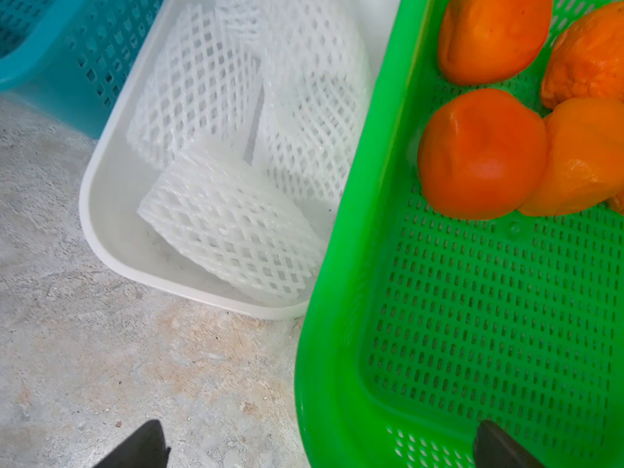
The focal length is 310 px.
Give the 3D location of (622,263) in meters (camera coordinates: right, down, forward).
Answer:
(0.243, 0.022, 0.242)

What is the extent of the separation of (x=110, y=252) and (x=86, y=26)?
0.122 m

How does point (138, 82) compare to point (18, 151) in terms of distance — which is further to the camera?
point (18, 151)

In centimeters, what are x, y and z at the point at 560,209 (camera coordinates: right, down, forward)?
(17.9, -1.6, 22.6)

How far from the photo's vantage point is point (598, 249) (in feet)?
0.803

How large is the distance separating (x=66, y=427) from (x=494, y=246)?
330 mm

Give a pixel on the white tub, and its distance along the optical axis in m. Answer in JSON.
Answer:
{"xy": [94, 191], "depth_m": 0.183}

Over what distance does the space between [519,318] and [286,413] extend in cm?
18.2

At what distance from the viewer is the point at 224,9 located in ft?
0.766

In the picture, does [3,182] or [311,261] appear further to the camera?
[3,182]

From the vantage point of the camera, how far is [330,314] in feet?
0.452

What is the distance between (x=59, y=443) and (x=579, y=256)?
0.397 metres

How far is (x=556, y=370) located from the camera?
22.0 cm

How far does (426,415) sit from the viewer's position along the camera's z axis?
208 millimetres

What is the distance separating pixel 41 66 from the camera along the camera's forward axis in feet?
0.530

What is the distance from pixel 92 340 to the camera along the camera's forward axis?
8.76 inches

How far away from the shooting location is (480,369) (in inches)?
8.55

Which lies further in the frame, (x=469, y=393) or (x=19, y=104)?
(x=19, y=104)

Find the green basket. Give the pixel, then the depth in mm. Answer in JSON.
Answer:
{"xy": [487, 321], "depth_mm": 227}
